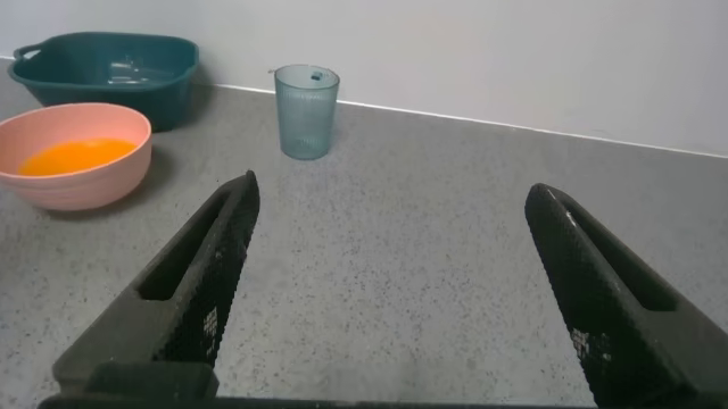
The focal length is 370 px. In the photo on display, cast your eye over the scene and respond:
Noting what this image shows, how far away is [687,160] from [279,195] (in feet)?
2.434

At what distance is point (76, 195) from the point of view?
0.349m

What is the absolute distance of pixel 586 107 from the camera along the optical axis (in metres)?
0.665

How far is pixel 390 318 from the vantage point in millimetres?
340

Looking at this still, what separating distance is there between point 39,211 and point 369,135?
0.431 meters

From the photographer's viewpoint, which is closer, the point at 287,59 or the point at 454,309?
the point at 454,309

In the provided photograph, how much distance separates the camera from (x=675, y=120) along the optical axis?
0.671 meters

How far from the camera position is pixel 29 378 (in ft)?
0.866

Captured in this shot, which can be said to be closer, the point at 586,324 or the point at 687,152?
the point at 586,324

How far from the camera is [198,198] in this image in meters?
0.434

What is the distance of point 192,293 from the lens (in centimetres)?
7.7

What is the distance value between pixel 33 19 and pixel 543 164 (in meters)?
0.885

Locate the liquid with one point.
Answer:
(77, 156)

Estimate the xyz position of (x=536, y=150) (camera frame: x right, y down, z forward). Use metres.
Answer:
(0.301, -0.100, 0.632)

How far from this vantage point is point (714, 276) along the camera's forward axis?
0.437 meters

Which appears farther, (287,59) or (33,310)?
(287,59)

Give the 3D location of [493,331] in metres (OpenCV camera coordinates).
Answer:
(0.123, 0.114, 0.342)

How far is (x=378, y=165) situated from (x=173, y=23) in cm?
42.7
